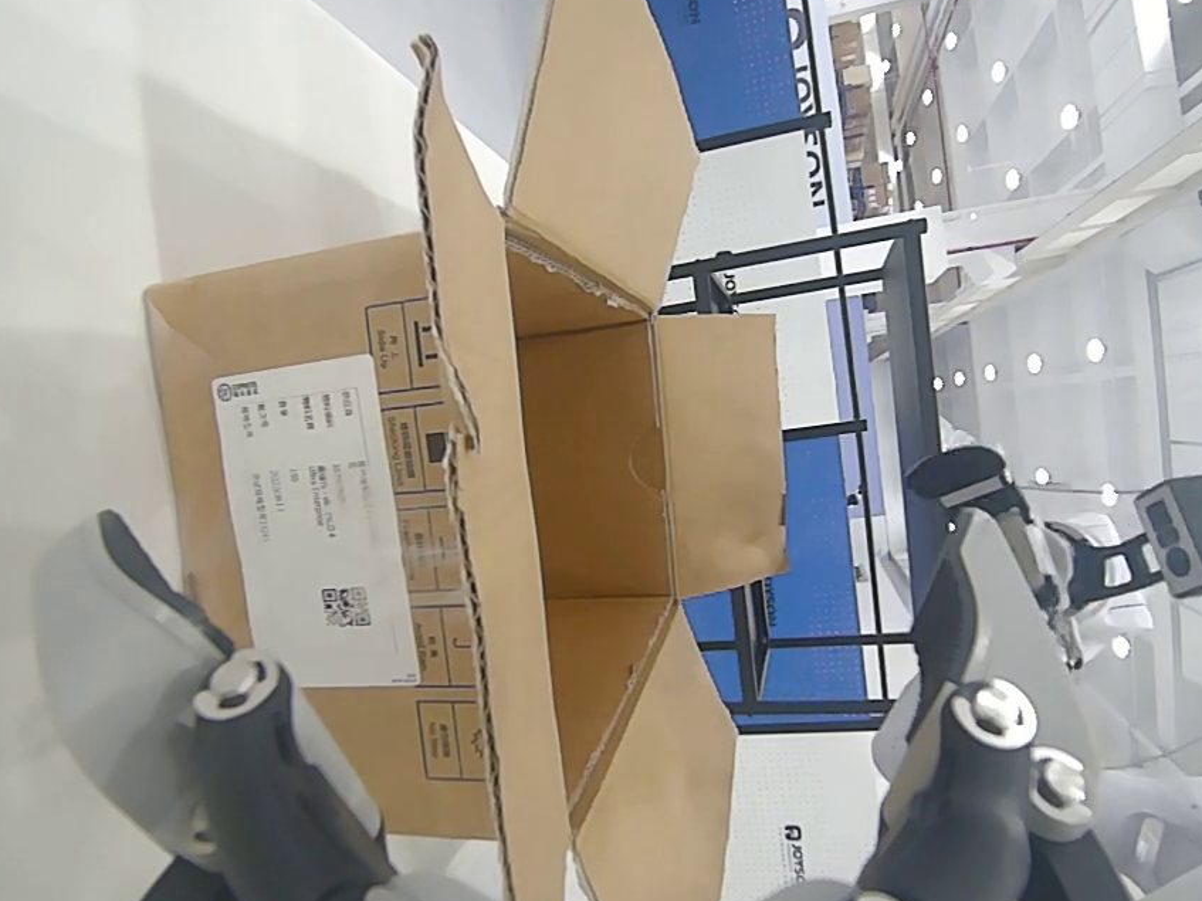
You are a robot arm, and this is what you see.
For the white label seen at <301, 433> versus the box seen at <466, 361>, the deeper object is the white label.
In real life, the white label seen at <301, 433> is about 12.8 centimeters long.
